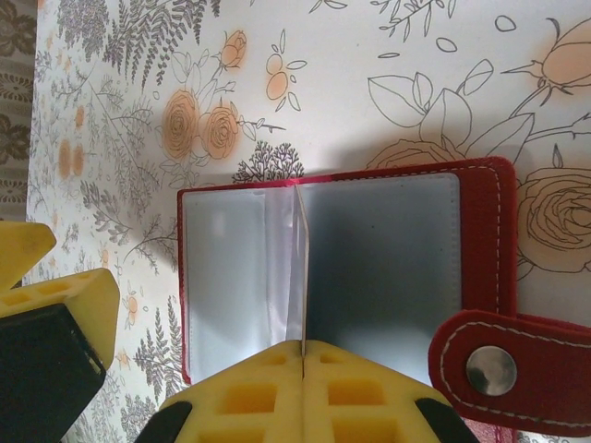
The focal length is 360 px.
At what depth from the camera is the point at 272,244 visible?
132 mm

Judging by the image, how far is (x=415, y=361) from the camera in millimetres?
96

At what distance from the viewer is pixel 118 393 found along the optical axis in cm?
26.7

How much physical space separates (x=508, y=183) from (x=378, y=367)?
0.055 meters

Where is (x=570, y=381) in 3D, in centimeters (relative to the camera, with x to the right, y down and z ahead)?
(5.2, 3.1, 6.9)

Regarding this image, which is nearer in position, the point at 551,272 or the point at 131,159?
the point at 551,272

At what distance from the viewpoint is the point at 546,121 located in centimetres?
9.0

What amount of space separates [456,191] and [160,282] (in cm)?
18.8

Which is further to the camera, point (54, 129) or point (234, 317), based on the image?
point (54, 129)

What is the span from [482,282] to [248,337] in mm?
89

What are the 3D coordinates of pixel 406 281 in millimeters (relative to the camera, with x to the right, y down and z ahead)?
(29, 16, 96)

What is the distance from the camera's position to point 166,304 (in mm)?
218

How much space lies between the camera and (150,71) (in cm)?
23.1

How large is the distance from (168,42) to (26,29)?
15.89 inches

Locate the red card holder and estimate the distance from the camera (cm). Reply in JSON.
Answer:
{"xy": [485, 232], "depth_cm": 8.7}

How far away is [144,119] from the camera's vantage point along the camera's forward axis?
0.775ft

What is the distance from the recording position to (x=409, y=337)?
0.096 meters
